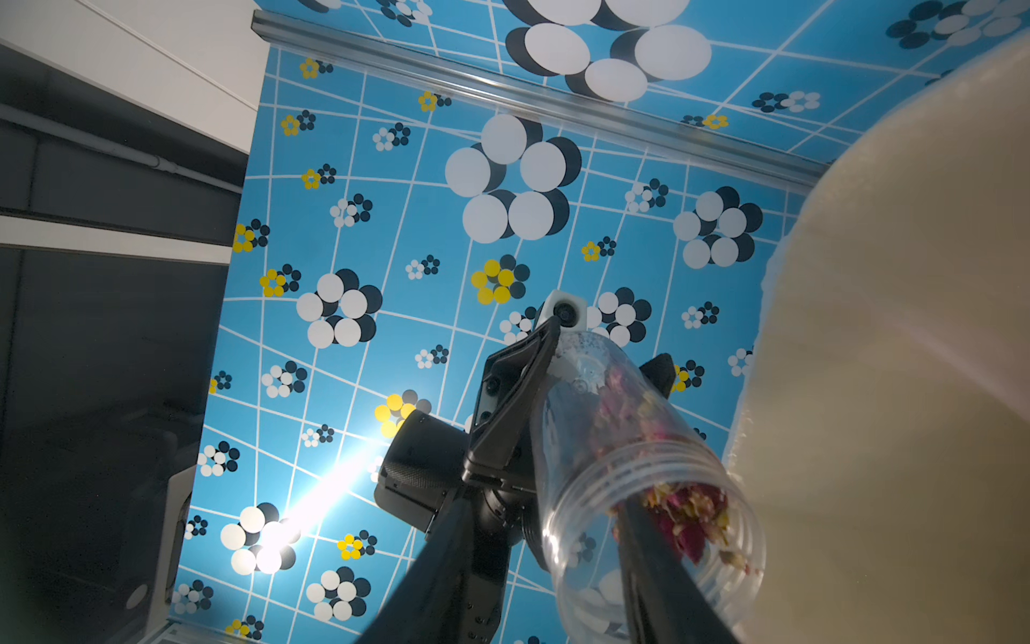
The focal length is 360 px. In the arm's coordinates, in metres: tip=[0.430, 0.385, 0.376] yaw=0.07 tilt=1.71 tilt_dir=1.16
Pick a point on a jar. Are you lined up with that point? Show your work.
Jar: pixel (625, 446)
Going straight down, the gripper lands at: (722, 582)
Offset right in the picture ≈ 0.022 m, ignoring height (the point only appears left of the landing spot because of the viewpoint)
Offset up in the picture ≈ 0.012 m
Picture right, in the arm's axes = (cos(yaw), sin(yaw)) = (cos(0.07), sin(0.07)) = (0.998, 0.070)
Picture up, in the arm's axes = (-sin(yaw), cos(yaw)) = (-0.070, 0.998)
Move = offset right × picture right + offset up × picture up = 0.022 × (0.998, 0.070) + 0.012 × (-0.070, 0.998) = (0.021, 0.014) m
Goal = tip + move = (0.430, 0.385) + (0.021, 0.014) = (0.451, 0.399) m
Distance to move = √(0.021² + 0.014²) = 0.025 m
Lined up (within 0.02 m)? 0.025 ≥ 0.02, so no
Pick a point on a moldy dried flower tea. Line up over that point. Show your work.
Moldy dried flower tea: pixel (685, 513)
Going straight down, the gripper lands at: (722, 582)
Offset right in the picture ≈ 0.013 m, ignoring height (the point only appears left of the landing spot because of the viewpoint)
Offset up in the picture ≈ 0.001 m
Picture right, in the arm's axes = (cos(yaw), sin(yaw)) = (cos(0.07), sin(0.07)) = (0.998, 0.070)
Picture up, in the arm's axes = (-sin(yaw), cos(yaw)) = (-0.070, 0.998)
Move = offset right × picture right + offset up × picture up = 0.013 × (0.998, 0.070) + 0.001 × (-0.070, 0.998) = (0.013, 0.002) m
Goal = tip + move = (0.430, 0.385) + (0.013, 0.002) = (0.443, 0.387) m
Distance to move = √(0.013² + 0.002²) = 0.013 m
Lined up to begin with (within 0.02 m)? 0.013 < 0.02, so yes
